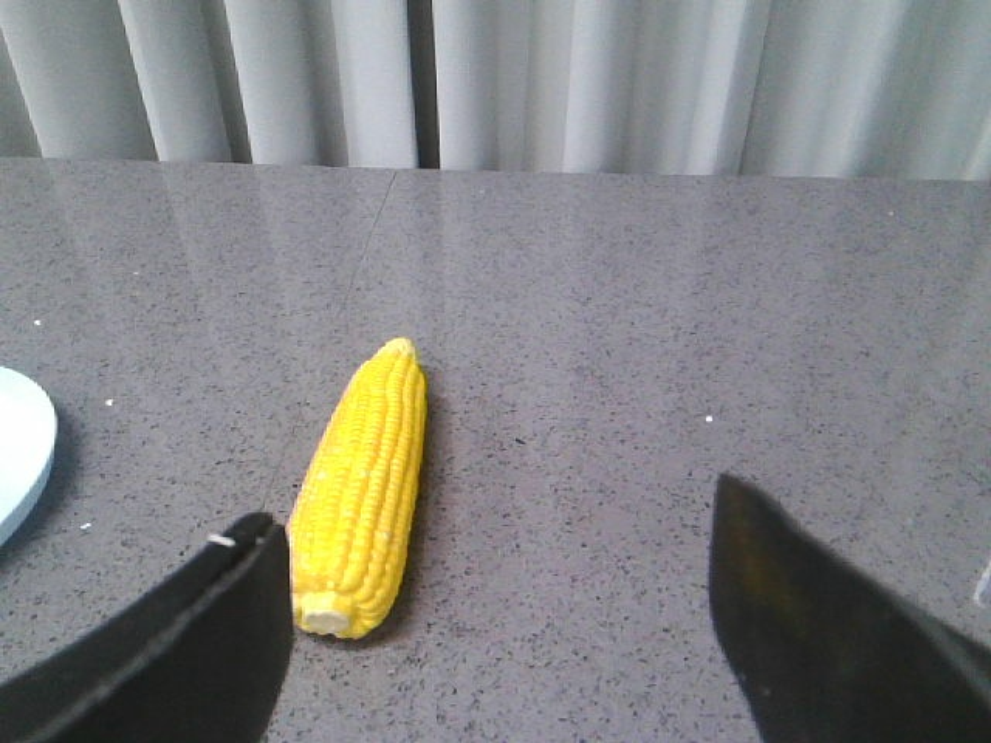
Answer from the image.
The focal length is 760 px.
In this image, the plate at column 28, row 424 sits on the gripper's left.
Counting only the direction the gripper points, the corn at column 352, row 514 is ahead of the jaw tips by 167 mm.
The fingertips would draw level with the plate at column 28, row 424 after a forward move of 259 mm.
The left-right offset of the corn at column 352, row 514 with respect to the end effector is 60 mm left.
